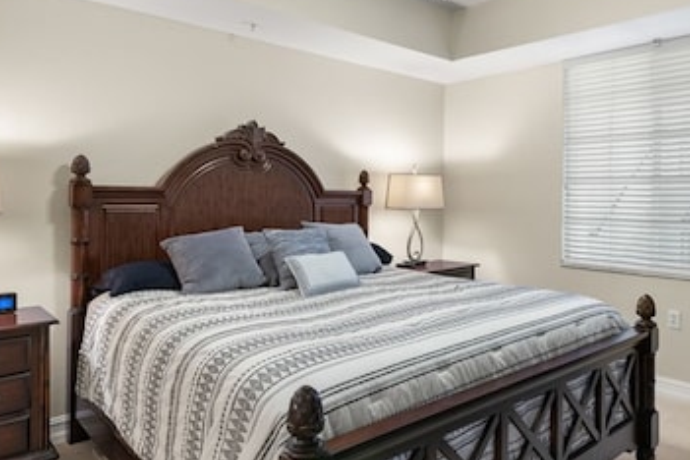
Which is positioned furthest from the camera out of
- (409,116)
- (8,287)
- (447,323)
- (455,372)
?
(409,116)

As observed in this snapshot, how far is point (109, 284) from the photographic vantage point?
10.1 feet

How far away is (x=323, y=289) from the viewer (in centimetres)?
304

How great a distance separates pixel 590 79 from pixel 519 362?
2763mm

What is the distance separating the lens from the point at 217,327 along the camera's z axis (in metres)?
2.27

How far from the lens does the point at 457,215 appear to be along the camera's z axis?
16.5 ft

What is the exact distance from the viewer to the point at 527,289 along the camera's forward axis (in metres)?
3.03

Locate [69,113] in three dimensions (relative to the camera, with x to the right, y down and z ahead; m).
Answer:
(-1.48, -0.64, 3.19)

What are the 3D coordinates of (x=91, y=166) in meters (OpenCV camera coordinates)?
(-1.40, -0.36, 3.27)

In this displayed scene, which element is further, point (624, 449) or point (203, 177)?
point (203, 177)

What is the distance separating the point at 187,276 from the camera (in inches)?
123

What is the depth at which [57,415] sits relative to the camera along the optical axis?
3.23 m

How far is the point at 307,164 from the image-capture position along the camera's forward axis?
4.16m

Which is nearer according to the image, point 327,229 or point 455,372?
point 455,372

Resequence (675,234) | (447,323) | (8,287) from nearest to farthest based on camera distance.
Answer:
1. (447,323)
2. (8,287)
3. (675,234)

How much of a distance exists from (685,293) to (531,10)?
7.07 ft

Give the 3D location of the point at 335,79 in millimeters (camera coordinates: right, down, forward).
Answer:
(-62, -1165, 4332)

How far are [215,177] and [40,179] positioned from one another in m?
0.96

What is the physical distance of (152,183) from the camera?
3.50 metres

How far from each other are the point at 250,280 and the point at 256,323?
0.88 metres

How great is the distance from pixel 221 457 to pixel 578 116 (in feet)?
11.5

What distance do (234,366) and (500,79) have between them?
11.9 feet

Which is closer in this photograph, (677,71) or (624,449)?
(624,449)
